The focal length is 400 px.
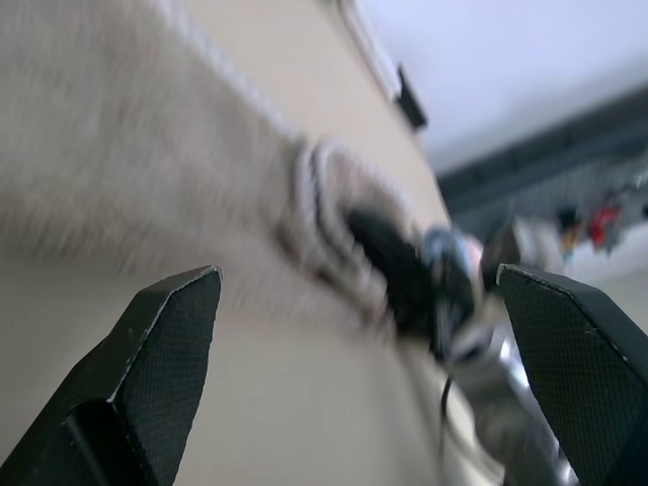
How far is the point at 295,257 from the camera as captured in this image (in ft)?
0.640

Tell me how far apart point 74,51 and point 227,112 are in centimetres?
7.3

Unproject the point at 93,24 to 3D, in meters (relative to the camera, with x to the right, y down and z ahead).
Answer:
(-0.076, -0.073, 0.130)

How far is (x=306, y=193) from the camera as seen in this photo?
21.4 cm

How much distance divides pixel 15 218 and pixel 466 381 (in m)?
0.291

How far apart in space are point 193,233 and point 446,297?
0.175 meters

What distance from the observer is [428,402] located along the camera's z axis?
321 mm

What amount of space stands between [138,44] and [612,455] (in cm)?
17.8

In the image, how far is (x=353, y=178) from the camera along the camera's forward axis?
27.7 cm

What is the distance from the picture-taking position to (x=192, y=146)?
15.1cm

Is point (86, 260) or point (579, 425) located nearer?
point (579, 425)

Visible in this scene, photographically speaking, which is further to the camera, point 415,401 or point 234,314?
point 415,401

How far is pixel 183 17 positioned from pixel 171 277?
0.509 ft

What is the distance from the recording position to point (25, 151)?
95mm

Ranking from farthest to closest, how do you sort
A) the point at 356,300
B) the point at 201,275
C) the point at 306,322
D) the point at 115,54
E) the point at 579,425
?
the point at 356,300 > the point at 306,322 > the point at 115,54 > the point at 201,275 > the point at 579,425

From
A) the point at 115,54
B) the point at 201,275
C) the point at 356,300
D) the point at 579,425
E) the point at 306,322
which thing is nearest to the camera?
the point at 579,425

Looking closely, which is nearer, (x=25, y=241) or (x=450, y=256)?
(x=25, y=241)

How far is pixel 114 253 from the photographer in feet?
0.349

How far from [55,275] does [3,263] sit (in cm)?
1.0

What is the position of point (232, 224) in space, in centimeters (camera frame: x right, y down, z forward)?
(-3.6, -0.8, 15.8)

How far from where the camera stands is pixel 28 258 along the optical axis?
0.290ft

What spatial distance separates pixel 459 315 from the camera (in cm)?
25.7

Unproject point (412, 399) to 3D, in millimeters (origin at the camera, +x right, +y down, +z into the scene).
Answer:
(64, 113, 290)
